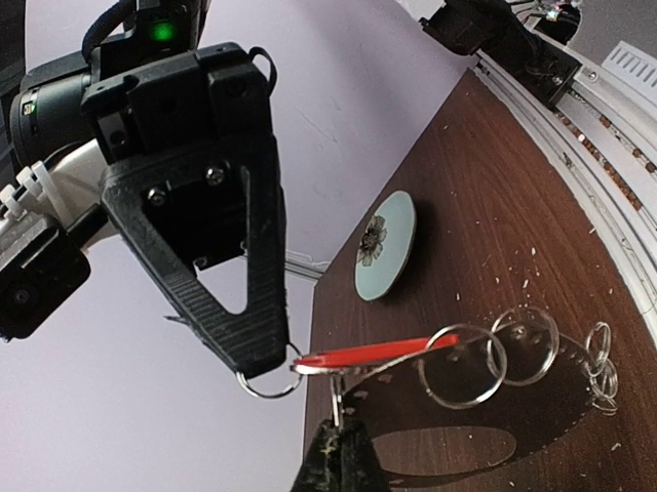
Operator: i need the depth for the red-tagged key located at (370, 355)
[A] 0.183 m [B] 0.090 m
Robot: [B] 0.090 m
Operator: Distance of the pale green plate located at (385, 246) relative to the red-tagged key located at (370, 355)?
[A] 0.530 m [B] 1.002 m [C] 1.894 m
Robot: [A] 0.530 m
Operator: Which one's nearer, pixel (456, 210) or the pale green plate located at (385, 246)?
[A] the pale green plate located at (385, 246) [B] pixel (456, 210)
Robot: [B] pixel (456, 210)
Operator: Pixel (254, 71) or pixel (92, 302): which one is farther away from the camera?
[A] pixel (254, 71) [B] pixel (92, 302)
Robot: [B] pixel (92, 302)
Operator: please estimate depth for pixel (586, 238)
[A] 0.246 m [B] 0.128 m
Robot: [A] 0.246 m
Operator: What distance is pixel (38, 241) from the camera at?
[A] 0.048 m [B] 0.025 m [C] 0.012 m [D] 0.095 m
Robot: [D] 0.095 m
Operator: how far away is pixel (404, 362) from the camera in this shot
[A] 0.091 m [B] 0.054 m
Robot: [A] 0.091 m
Operator: Kindly provide the distance between pixel (404, 362) and pixel (586, 238).
[A] 0.144 m [B] 0.796 m [C] 0.254 m [D] 0.450 m
Robot: [C] 0.254 m
